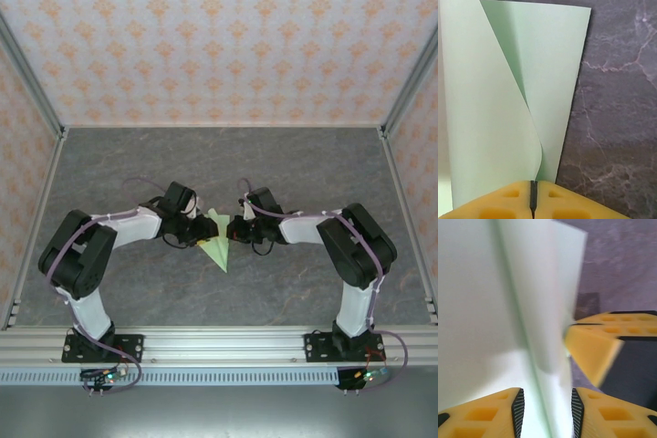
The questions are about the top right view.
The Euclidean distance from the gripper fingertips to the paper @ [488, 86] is 1.7in.
